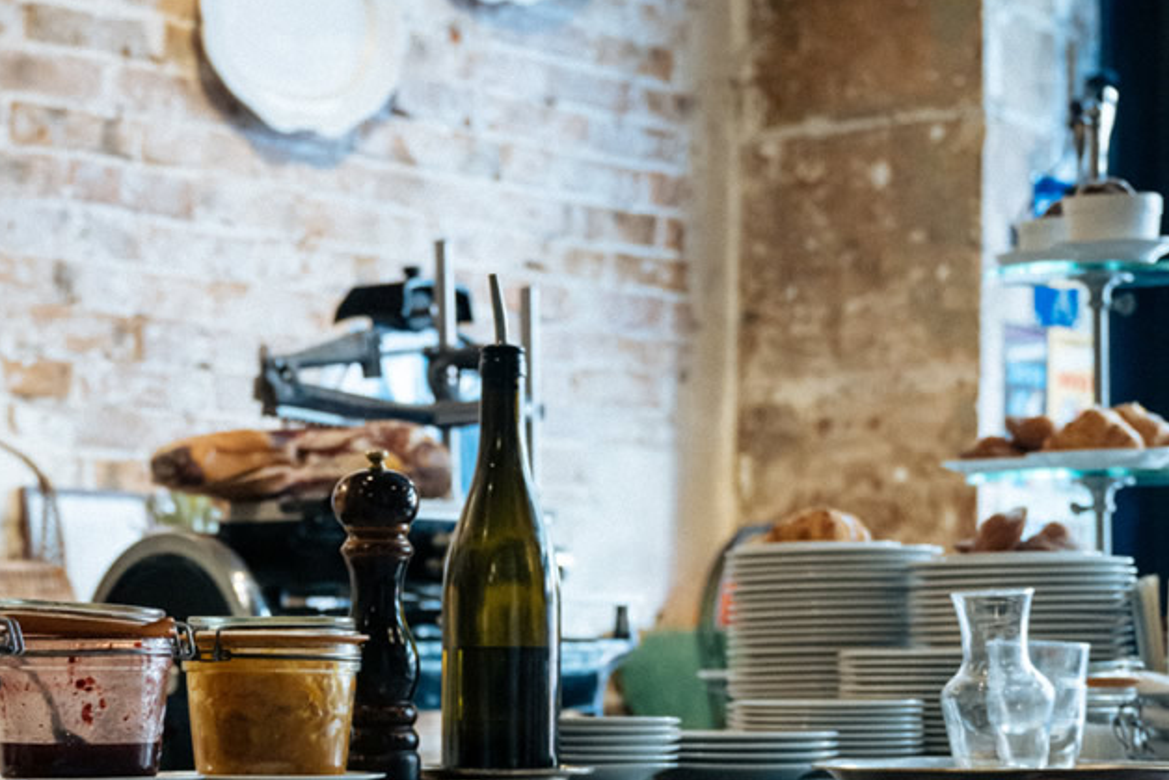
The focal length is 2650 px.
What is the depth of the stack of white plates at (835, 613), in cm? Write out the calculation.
Edge pixels: (731, 554), (935, 554)
Real span ≈ 21.3 cm
Apparent span = 935 - 731 = 204 px
Depth = focal length · real span / apparent span = 2650 · 21.3 / 204 = 276.7 cm
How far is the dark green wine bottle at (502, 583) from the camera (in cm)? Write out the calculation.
Edge pixels: (502, 343), (500, 770)
Real span ≈ 32.5 cm
Apparent span = √((502 - 500)² + (770 - 343)²) = 427 px
Depth = focal length · real span / apparent span = 2650 · 32.5 / 427 = 201.7 cm
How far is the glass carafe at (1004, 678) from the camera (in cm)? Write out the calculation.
Edge pixels: (999, 589), (999, 767)
Real span ≈ 14.2 cm
Apparent span = 767 - 589 = 178 px
Depth = focal length · real span / apparent span = 2650 · 14.2 / 178 = 211.4 cm
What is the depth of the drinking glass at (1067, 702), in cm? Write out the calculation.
Edge pixels: (1058, 640), (1058, 766)
Real span ≈ 10.1 cm
Apparent span = 766 - 640 = 126 px
Depth = focal length · real span / apparent span = 2650 · 10.1 / 126 = 212.4 cm
